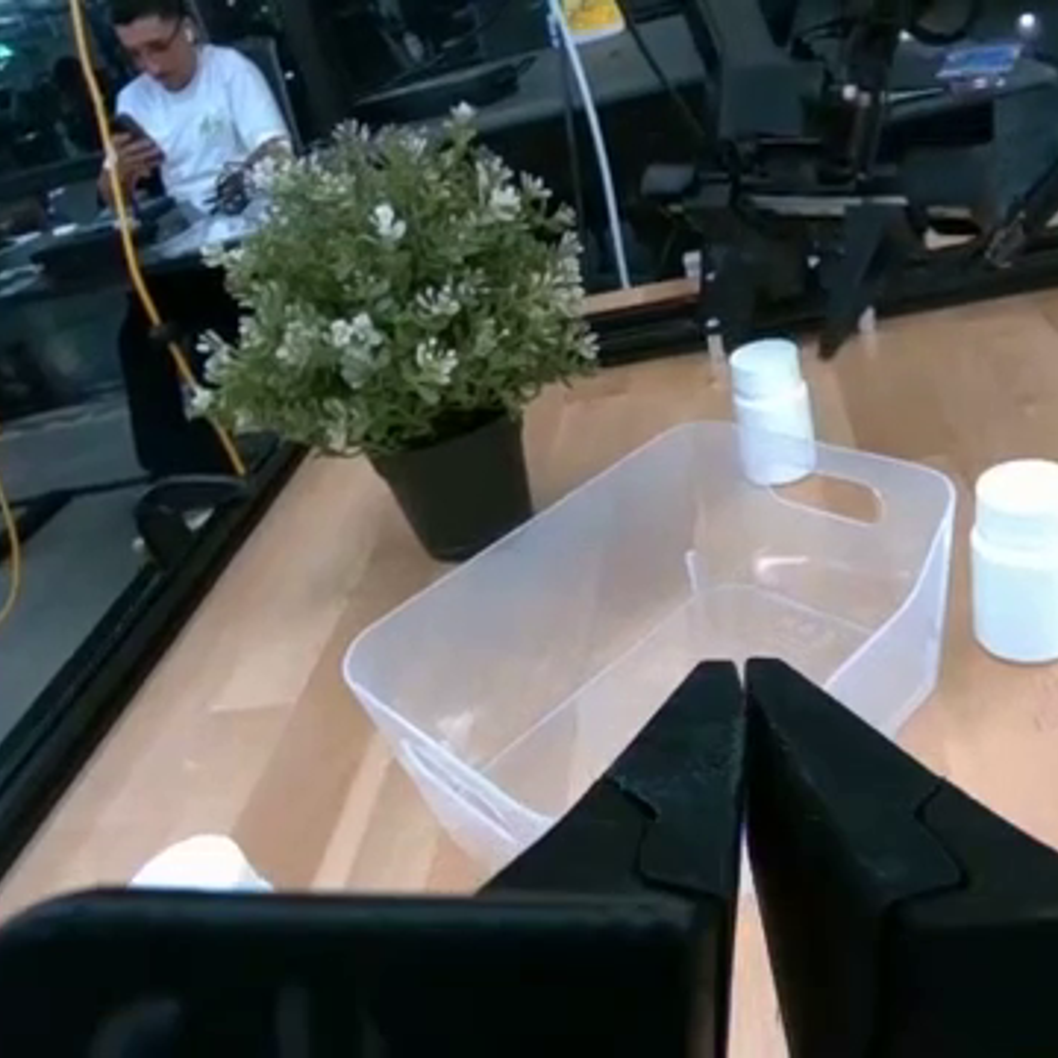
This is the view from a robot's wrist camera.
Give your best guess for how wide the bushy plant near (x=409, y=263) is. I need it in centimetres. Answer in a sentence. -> The real-world width of the bushy plant near (x=409, y=263) is close to 15.4 centimetres.
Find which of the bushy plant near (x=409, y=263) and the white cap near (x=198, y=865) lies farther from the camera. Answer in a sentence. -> In terms of distance to the camera, between the bushy plant near (x=409, y=263) and the white cap near (x=198, y=865) the larger belongs to the bushy plant.
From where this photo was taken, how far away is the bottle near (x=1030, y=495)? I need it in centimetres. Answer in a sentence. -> The bottle near (x=1030, y=495) has a depth from the camera of 34.0 centimetres.
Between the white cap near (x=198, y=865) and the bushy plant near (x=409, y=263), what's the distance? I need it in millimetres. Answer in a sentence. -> The real-world distance between the white cap near (x=198, y=865) and the bushy plant near (x=409, y=263) is approximately 259 millimetres.
